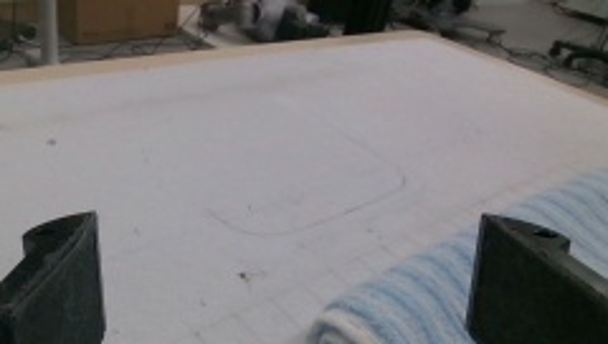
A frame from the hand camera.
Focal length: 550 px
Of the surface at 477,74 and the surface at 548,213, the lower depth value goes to the surface at 548,213.
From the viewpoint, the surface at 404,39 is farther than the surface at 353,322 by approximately 487 mm.
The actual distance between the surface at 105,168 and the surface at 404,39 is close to 471 mm.
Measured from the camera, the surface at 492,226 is 100 mm away.
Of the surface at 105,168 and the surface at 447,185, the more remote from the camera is the surface at 447,185.
